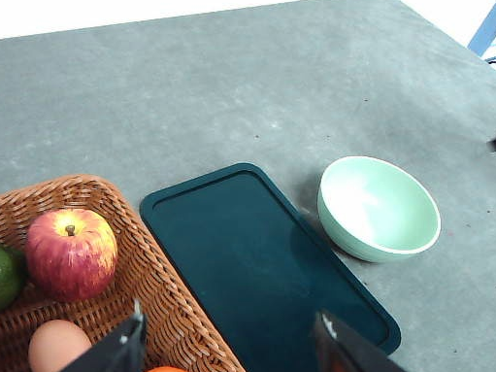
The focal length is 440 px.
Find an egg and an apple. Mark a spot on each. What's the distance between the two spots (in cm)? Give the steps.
Egg: at (57, 342), depth: about 32.2 cm
Apple: at (70, 242), depth: about 34.0 cm
Difference across the image: about 7.2 cm
Depth difference = 34.0 - 32.2 = 1.8 cm
Distance = sqrt(difference across the image^2 + depth difference^2) = sqrt(7.2^2 + 1.8^2) = 7.4 cm
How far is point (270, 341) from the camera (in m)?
0.410
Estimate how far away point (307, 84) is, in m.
0.711
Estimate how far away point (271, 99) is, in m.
0.663
